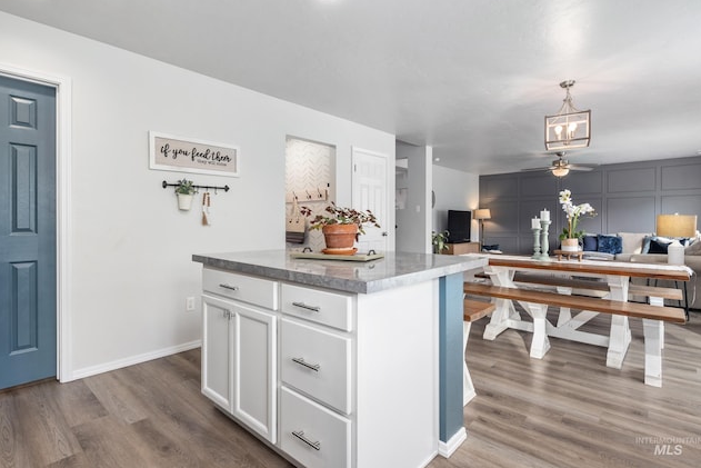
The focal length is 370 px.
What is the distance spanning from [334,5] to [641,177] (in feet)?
26.5

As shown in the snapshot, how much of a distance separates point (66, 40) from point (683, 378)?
4736mm

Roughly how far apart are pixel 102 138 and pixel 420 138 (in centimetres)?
418

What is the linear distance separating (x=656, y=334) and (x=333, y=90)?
3186mm

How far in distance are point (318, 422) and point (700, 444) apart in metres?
1.84

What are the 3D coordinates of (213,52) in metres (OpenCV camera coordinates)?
(-1.02, -1.36, 2.79)

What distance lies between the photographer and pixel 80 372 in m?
2.54

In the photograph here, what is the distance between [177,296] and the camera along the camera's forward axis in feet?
9.99

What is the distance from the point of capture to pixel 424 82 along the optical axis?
342 centimetres

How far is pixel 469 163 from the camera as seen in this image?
8012 mm

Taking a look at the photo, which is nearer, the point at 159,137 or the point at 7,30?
the point at 7,30

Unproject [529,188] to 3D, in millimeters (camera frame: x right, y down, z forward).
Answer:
(4280, -1090, 8965)

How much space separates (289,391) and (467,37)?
8.18ft

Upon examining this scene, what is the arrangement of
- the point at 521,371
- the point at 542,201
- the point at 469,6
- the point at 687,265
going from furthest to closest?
the point at 542,201 > the point at 687,265 > the point at 521,371 > the point at 469,6

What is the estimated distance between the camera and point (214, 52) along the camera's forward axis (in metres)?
2.80

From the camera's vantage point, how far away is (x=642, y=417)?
6.66 feet

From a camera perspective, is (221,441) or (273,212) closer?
(221,441)

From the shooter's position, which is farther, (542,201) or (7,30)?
(542,201)

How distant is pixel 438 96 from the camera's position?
379 centimetres

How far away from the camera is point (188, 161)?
3.07 meters

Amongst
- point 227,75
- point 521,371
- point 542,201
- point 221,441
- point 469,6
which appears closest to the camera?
point 221,441

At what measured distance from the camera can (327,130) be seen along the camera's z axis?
436 cm

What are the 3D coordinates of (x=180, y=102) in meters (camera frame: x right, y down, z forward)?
(-1.39, -1.07, 3.05)
